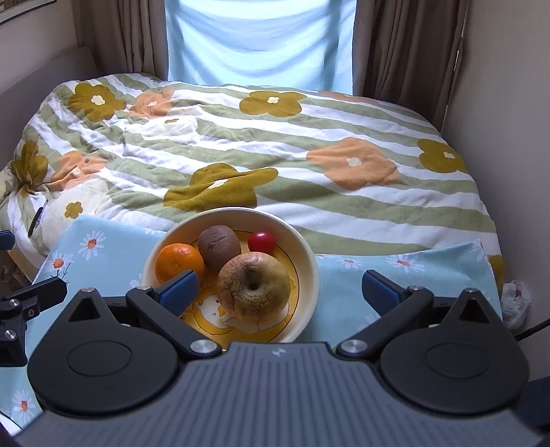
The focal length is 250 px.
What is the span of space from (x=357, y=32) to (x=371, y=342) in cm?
139.0

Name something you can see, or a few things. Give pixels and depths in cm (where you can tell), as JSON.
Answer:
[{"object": "kiwi", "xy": [219, 246], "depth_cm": 28.6}, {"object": "cream bowl", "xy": [306, 251], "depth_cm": 29.2}, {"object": "small red tomato", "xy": [261, 241], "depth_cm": 30.8}, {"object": "striped flower quilt", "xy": [241, 137], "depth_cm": 85.2}, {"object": "white plastic bag", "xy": [516, 302]}, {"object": "wrinkled brown apple", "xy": [253, 286], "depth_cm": 23.1}]

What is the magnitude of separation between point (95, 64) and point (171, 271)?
5.617 ft

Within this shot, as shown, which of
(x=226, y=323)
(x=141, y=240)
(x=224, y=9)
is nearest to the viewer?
(x=226, y=323)

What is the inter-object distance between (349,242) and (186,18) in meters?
1.51

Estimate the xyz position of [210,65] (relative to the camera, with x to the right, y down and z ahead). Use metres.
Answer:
(-0.408, -0.888, 1.348)

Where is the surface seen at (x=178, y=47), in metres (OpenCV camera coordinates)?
(-0.618, -1.018, 1.273)

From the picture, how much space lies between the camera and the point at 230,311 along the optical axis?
8.99 inches

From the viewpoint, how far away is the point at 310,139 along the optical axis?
0.84 meters

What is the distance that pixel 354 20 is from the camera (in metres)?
1.00

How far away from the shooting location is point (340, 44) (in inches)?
46.84

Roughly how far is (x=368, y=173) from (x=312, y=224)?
10.37 inches

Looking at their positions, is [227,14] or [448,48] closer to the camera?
[448,48]

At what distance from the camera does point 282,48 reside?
1242 mm

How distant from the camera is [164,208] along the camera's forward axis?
61.2cm

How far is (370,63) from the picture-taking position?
1.14m

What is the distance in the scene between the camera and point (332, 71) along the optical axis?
4.316 feet

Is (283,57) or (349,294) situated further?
(283,57)
